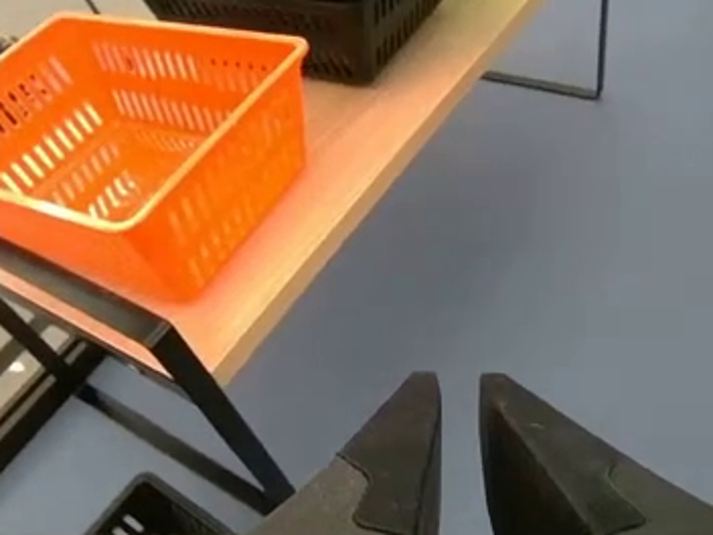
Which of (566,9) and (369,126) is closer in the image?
(369,126)

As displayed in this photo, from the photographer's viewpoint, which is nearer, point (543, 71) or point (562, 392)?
point (562, 392)

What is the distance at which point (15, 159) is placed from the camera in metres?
0.325

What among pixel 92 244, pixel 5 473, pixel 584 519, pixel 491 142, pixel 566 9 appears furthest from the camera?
pixel 566 9

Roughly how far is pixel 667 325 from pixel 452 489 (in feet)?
0.524

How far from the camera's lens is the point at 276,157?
277mm

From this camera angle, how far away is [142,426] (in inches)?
15.99

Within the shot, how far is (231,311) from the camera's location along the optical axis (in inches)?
10.08

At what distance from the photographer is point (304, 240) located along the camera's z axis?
275 millimetres

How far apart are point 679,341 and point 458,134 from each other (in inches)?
9.80

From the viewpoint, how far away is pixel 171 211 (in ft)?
0.748

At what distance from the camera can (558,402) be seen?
1.166 feet

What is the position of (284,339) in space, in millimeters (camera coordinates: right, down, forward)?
(-46, 47, 430)

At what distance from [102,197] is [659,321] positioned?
0.317m

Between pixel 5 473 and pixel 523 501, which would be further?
pixel 5 473

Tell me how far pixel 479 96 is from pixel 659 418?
32.6 centimetres

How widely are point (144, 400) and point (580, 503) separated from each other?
396 millimetres

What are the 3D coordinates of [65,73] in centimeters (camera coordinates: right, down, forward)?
(-14.3, -9.6, 33.6)

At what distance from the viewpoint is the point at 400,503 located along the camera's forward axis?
6.2 centimetres

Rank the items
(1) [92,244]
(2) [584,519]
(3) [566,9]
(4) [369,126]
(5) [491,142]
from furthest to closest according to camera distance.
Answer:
(3) [566,9] → (5) [491,142] → (4) [369,126] → (1) [92,244] → (2) [584,519]

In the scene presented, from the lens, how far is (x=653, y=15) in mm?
592

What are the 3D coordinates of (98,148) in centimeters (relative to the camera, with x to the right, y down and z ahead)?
(-13.3, -6.1, 35.1)

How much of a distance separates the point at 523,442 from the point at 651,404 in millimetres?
304
